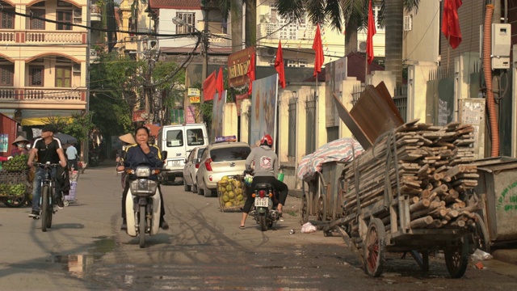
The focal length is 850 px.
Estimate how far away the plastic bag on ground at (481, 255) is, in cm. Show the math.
Endpoints: (470, 255), (492, 256)
Physical size: about 30.3 cm
Apparent size = sqrt((492 - 470)^2 + (256 - 255)^2) = 22 px
Depth = focal length * physical size / apparent size = 850 * 30.3 / 22 = 1170.7 cm
